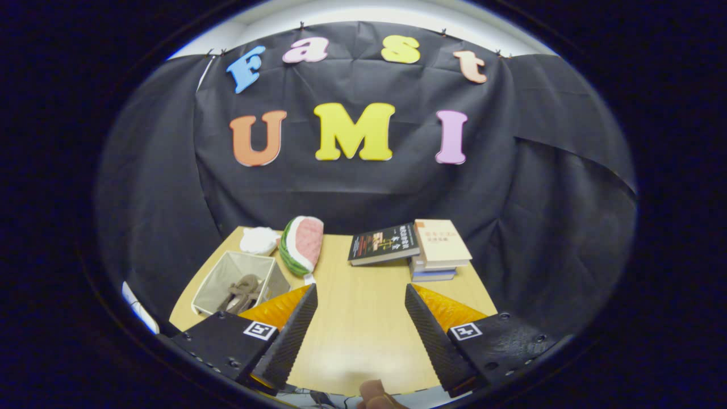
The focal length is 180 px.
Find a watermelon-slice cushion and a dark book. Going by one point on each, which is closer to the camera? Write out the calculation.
Watermelon-slice cushion: pixel (301, 244), depth ~ 58.9 cm
Dark book: pixel (383, 244), depth ~ 65.2 cm
Comparison: 58.9 < 65.2
Closer: watermelon-slice cushion
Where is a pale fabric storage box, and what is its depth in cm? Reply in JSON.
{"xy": [239, 280], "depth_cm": 43.5}
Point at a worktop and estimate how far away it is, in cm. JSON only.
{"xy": [363, 318], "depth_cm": 43.2}
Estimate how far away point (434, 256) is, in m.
0.513
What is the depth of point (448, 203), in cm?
90.4
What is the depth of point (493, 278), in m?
0.868
